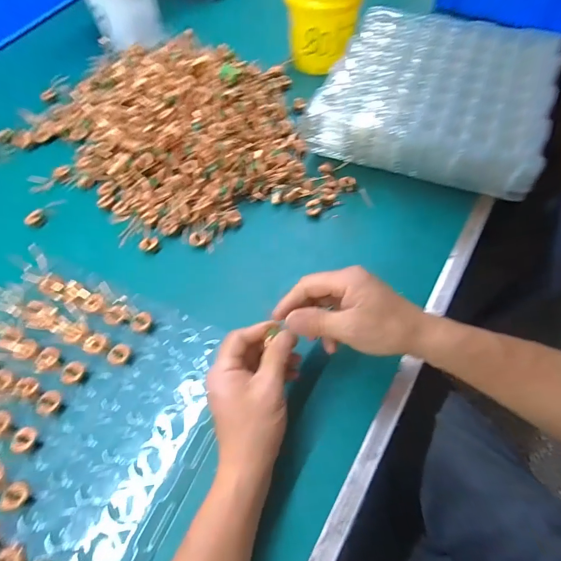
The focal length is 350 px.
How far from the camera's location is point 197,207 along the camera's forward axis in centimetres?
46.9

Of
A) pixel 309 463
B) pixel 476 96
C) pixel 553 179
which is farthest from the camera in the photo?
pixel 553 179

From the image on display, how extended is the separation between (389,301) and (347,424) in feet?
0.47

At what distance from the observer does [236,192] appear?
0.48 m

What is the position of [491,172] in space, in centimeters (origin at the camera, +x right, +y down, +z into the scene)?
(24.2, -12.3, 40.4)

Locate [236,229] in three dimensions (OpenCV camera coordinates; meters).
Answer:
(-0.057, -0.067, 0.476)

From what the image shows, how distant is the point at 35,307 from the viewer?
418 mm

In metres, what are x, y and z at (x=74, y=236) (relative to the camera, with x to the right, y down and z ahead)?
(-0.265, -0.056, 0.468)

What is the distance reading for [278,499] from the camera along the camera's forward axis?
12.92 inches

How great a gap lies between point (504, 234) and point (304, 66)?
0.72 metres

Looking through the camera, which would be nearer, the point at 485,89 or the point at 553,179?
the point at 485,89

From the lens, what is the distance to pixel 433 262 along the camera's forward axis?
1.389ft

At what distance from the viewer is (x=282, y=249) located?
0.47 meters

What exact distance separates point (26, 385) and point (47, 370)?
23 mm

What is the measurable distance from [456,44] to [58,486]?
2.420ft

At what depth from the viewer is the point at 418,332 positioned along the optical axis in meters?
0.29

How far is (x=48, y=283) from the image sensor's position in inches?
16.63

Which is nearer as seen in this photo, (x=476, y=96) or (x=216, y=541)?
(x=216, y=541)

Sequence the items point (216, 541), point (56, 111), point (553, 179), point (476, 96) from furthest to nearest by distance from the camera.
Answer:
1. point (553, 179)
2. point (56, 111)
3. point (476, 96)
4. point (216, 541)

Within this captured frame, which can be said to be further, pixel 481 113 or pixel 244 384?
pixel 481 113

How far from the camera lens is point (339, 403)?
36.1 centimetres

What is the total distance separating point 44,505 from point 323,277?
32.4 cm

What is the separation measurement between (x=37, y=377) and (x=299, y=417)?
275 mm
